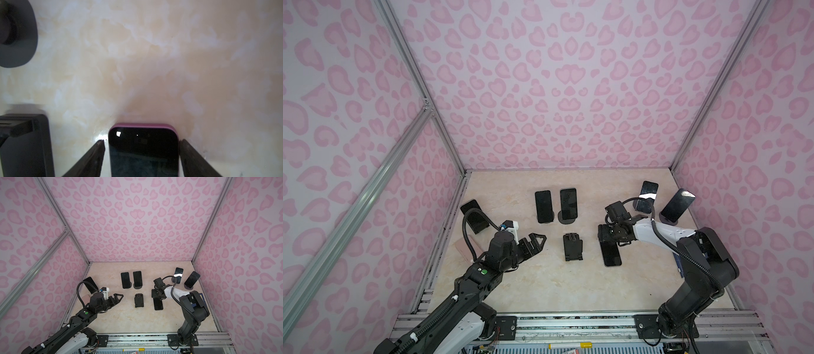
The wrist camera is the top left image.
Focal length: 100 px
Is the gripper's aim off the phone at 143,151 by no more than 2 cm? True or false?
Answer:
true
